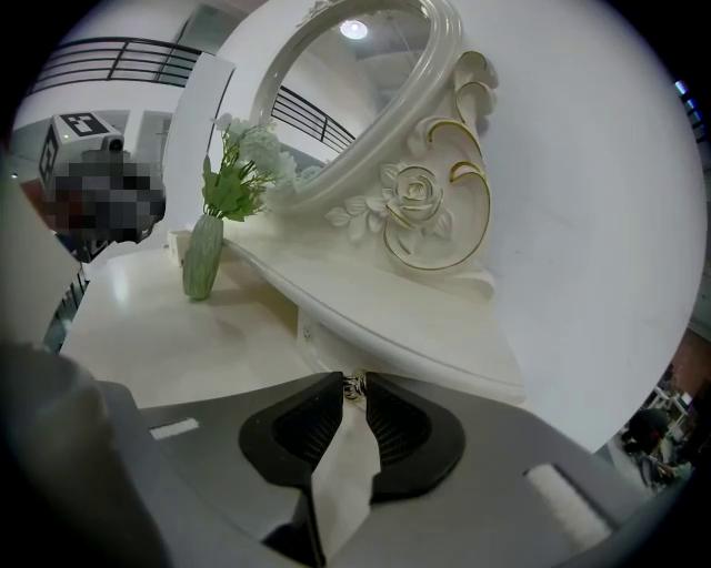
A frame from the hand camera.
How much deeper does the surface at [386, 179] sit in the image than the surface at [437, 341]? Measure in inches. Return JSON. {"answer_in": 3.8}
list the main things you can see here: mirror, vase of flowers, white vanity, gripper, railing, marker cube
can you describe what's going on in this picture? a gripper with black fingertips is holding something thin and pale in front of a white vanity with ornate carving. a green vase of pale flowers stands on the white surface, and there's a dark railing up in the background. off to the left is a blurred-out figure next to a white cube with black and white markers.
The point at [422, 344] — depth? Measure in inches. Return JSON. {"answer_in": 3.3}
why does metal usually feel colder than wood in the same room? metal conducts heat away from your hand faster than wood does.
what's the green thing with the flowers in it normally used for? it's a vase, used for holding and displaying flowers.
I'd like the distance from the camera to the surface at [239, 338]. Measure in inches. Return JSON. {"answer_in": 6.7}
